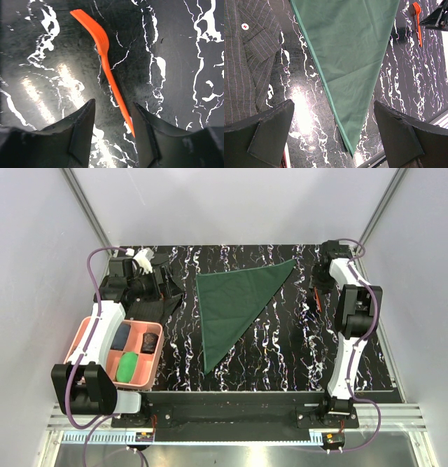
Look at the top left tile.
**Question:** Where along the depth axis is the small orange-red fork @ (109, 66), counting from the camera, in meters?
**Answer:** 0.151m or so.

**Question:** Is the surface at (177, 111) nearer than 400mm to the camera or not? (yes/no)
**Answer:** Yes

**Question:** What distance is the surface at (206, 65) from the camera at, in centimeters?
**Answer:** I'd say 15.3cm.

